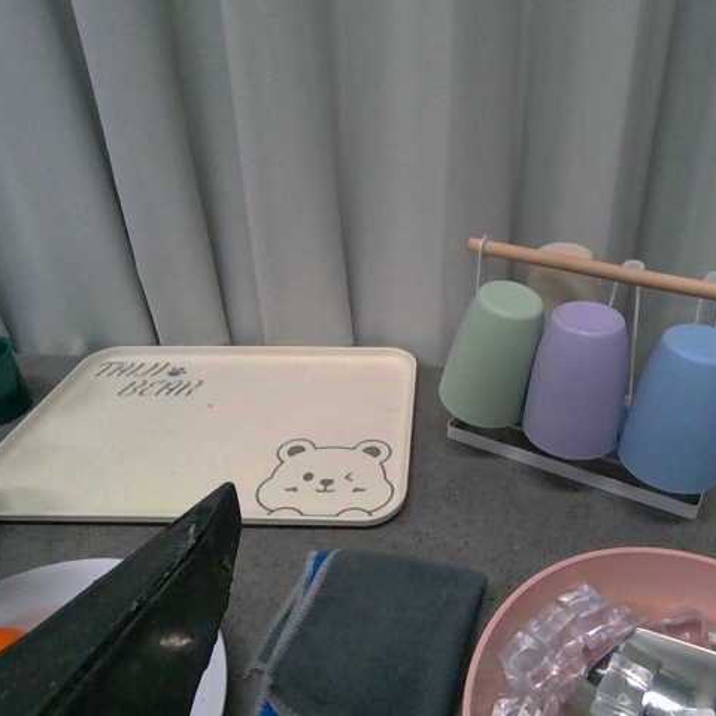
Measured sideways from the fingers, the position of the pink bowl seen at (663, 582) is 12.4 cm to the right.
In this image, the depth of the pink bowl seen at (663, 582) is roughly 32.7 cm.
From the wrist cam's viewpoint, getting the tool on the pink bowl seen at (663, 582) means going down.
